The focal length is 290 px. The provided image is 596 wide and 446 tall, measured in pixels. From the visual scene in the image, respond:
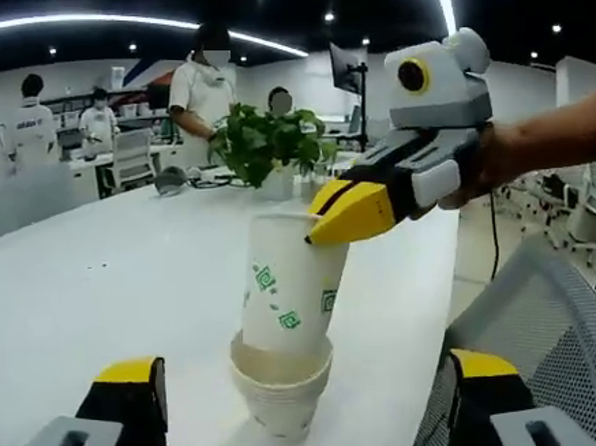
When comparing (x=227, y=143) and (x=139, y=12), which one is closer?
(x=227, y=143)

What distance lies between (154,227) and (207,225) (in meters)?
0.152

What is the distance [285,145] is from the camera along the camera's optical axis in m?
0.826

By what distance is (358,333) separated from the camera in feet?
1.157

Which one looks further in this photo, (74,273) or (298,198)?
(298,198)

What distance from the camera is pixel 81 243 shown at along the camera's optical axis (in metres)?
0.599

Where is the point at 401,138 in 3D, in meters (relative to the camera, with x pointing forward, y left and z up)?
(0.212, -0.082, 0.067)

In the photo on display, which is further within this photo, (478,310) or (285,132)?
(285,132)

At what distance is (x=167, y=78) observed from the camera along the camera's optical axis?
5.337 m

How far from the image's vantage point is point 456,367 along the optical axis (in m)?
0.085

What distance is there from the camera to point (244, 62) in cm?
626.2

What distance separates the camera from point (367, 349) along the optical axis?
32.3 centimetres

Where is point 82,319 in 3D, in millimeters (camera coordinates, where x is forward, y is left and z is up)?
(340, 338, -151)

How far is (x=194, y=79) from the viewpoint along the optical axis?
1.433 m

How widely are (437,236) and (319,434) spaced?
1.816 feet

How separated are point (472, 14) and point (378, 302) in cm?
484.9

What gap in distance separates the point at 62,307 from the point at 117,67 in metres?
5.808

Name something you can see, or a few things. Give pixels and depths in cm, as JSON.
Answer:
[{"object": "printed cup", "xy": [289, 292], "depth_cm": 16.6}, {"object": "plain cup", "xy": [280, 390], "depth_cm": 16.4}, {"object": "desk", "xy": [64, 292], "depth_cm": 39.7}]
